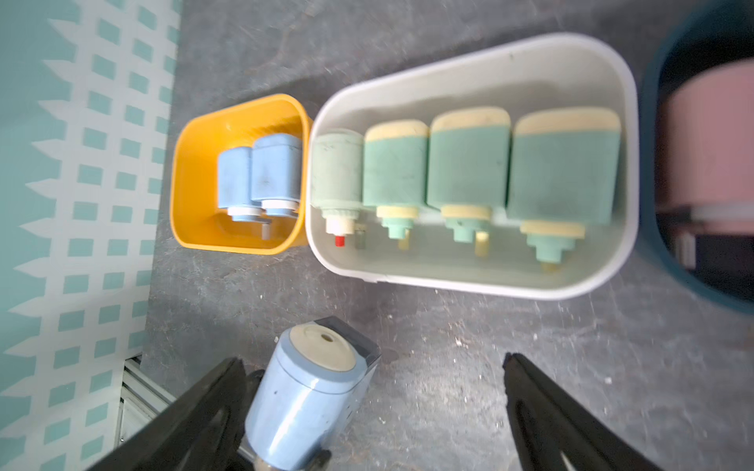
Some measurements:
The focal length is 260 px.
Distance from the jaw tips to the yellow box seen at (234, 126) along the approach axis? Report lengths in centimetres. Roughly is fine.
31

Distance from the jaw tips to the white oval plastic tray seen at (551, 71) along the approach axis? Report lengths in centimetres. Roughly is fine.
16

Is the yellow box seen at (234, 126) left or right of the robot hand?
left

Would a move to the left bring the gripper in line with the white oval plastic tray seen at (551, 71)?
No

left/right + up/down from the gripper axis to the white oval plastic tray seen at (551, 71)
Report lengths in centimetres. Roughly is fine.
13 right; 10 up

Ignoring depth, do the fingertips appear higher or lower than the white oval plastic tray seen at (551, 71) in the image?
Lower

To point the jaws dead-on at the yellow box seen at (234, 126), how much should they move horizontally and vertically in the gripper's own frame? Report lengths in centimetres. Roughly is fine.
19 left; 4 up

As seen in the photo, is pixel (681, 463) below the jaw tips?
Yes

